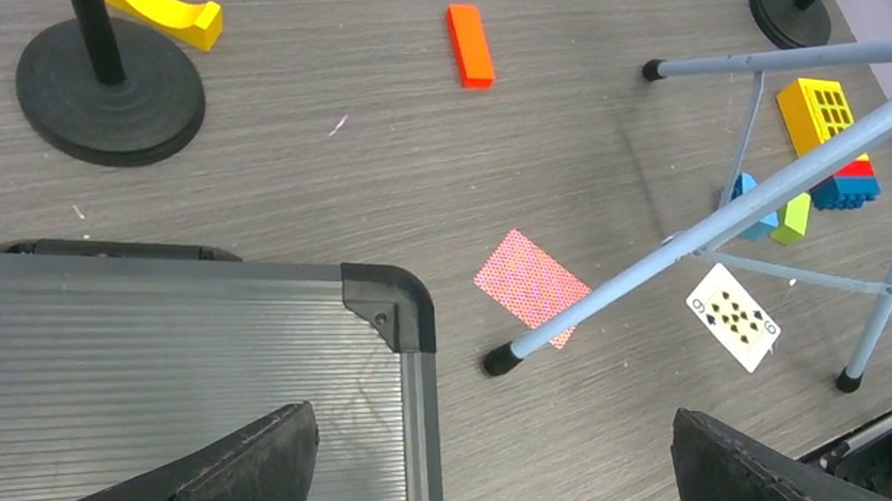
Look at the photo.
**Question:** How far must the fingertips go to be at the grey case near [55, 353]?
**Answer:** 22.5 centimetres.

